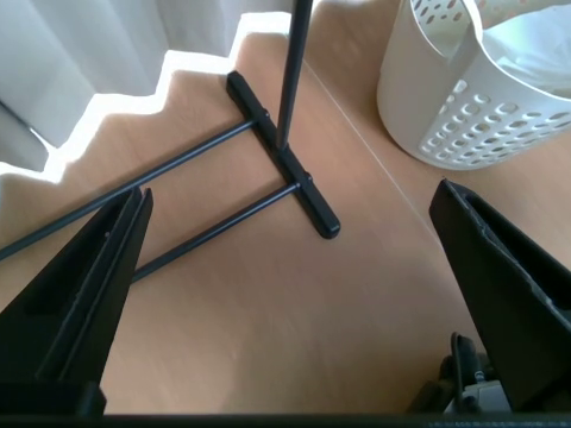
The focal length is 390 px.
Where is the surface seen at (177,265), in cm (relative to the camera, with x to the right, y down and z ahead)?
(-20.8, 9.9, 73.5)

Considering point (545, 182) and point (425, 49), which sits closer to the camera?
point (425, 49)

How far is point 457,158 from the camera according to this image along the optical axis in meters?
0.74

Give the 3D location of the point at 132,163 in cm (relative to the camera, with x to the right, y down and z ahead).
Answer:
(-31.7, -10.4, 78.7)

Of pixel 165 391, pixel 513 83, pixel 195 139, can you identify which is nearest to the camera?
pixel 513 83

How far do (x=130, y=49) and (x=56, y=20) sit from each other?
0.12 metres

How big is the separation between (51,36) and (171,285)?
465 mm

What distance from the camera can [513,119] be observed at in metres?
0.57

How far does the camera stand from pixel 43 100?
64.9 centimetres

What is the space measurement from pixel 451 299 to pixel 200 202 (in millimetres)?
515

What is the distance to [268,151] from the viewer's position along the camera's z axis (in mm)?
809

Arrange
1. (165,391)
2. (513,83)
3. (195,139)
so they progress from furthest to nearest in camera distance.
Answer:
(195,139)
(165,391)
(513,83)

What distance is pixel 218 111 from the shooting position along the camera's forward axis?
83.5 centimetres

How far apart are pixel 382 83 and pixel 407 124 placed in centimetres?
10.4

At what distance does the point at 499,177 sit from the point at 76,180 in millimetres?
867

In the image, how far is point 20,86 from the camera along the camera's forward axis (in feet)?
1.93

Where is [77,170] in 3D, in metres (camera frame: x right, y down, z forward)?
(-0.428, -0.089, 0.775)

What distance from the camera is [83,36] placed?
60.4 centimetres

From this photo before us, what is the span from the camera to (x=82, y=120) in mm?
794

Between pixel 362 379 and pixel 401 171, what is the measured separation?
414 millimetres

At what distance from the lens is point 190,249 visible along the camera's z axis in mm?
733

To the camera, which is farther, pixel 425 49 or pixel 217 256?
pixel 217 256
